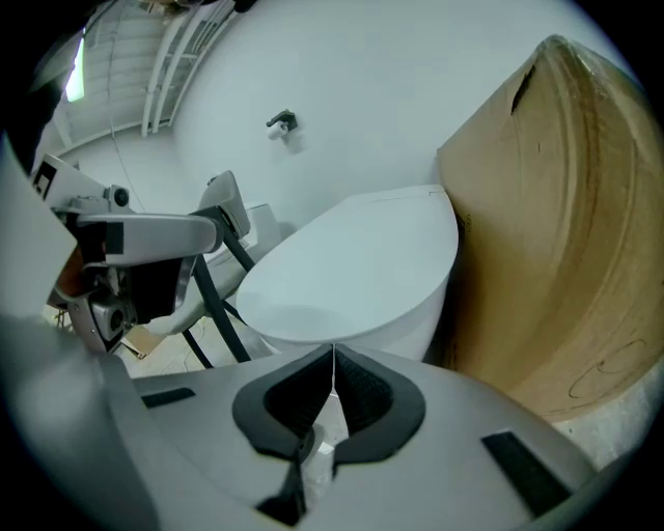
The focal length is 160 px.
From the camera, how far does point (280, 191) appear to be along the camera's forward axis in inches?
42.77

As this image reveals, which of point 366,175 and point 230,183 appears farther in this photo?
point 366,175

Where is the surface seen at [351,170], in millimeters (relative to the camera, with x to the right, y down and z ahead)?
(98, -536, 793)

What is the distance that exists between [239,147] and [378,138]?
1.149m

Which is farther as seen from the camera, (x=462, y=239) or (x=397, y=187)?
(x=397, y=187)

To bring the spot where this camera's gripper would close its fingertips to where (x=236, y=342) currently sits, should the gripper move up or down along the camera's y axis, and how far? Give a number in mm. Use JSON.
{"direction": "down", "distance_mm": 142}

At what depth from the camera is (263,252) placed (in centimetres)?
101.9

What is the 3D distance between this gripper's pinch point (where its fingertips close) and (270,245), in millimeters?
1075

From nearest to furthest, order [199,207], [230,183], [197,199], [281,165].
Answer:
1. [230,183]
2. [199,207]
3. [281,165]
4. [197,199]

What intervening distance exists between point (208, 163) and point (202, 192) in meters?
0.517

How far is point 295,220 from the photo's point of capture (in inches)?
46.28

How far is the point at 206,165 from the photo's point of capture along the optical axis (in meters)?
1.308

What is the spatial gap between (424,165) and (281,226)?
1117mm

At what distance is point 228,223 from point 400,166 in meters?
0.788

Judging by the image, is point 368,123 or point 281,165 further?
point 281,165

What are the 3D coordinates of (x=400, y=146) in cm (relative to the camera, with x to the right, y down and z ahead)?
(32.7, -58.1, 61.6)

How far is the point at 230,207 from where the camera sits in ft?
1.214

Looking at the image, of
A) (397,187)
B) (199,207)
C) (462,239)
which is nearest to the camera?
(462,239)

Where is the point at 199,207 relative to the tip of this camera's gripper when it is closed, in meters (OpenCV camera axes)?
(-0.607, -0.321, 0.457)

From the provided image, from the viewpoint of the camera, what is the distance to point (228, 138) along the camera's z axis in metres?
1.000

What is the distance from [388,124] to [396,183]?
29.7 centimetres

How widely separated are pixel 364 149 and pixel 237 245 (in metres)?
0.764

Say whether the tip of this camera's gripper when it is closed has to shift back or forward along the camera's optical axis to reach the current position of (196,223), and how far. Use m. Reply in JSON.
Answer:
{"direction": "back", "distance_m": 0.030}

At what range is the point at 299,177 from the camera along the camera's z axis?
0.959 meters

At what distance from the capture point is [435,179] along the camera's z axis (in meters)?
0.626

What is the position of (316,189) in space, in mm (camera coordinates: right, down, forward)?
(-108, -499, 950)

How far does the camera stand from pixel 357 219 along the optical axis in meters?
0.381
